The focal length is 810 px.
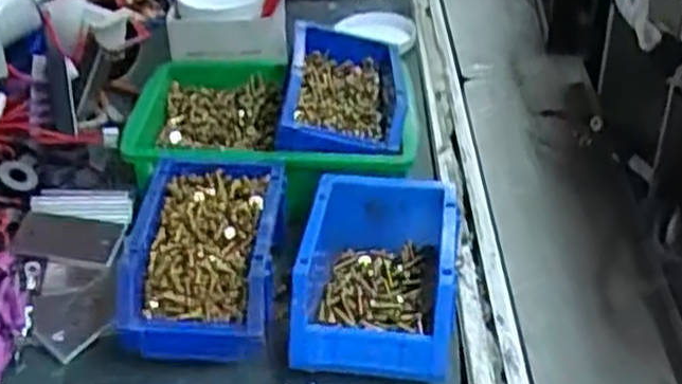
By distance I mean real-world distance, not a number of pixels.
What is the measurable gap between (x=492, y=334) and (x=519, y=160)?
274 millimetres

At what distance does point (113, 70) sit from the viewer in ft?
2.96

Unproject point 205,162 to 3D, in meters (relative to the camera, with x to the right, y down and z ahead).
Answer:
(-0.110, -0.024, 0.661)

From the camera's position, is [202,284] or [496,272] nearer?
[202,284]

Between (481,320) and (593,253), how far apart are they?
5.57 inches

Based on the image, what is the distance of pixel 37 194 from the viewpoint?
69.1 centimetres

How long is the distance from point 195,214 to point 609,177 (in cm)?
39.1

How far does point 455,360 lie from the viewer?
54.2 centimetres

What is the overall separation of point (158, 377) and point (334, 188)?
196 mm

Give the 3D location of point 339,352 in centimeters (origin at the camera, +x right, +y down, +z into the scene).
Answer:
(-0.1, 10.8, 54.6)

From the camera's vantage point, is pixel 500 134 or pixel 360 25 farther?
pixel 360 25

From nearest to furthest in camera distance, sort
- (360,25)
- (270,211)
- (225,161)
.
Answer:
(270,211) → (225,161) → (360,25)

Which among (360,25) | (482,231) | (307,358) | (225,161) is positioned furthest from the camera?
(360,25)

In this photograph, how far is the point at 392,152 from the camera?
27.06 inches

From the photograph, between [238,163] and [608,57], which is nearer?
[238,163]

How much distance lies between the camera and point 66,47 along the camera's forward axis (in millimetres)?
810

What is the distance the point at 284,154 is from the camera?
0.68 meters

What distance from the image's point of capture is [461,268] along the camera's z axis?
0.69 m

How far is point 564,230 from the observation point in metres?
0.74

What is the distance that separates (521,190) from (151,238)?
1.250 ft

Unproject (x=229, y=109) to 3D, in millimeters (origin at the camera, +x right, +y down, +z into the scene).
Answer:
(-108, -80, 781)

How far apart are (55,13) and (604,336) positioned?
62.0cm

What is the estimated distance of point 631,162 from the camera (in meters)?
0.74
